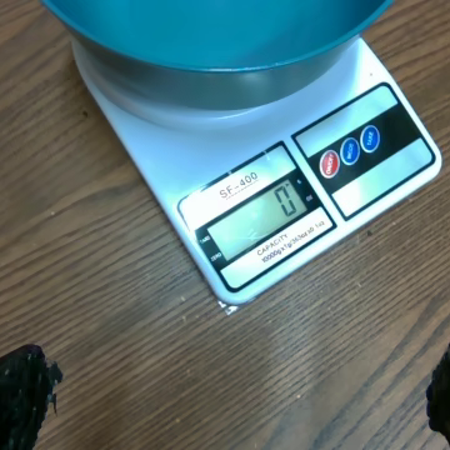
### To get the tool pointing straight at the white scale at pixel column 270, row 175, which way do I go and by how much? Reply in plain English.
Pointing the fingers straight at the white scale calls for a shift of 1.2 cm to the right and 0.0 cm up.

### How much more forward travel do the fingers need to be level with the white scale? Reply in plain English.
The forward distance from the fingertips along the gripper's axis to the white scale is 13.7 cm.

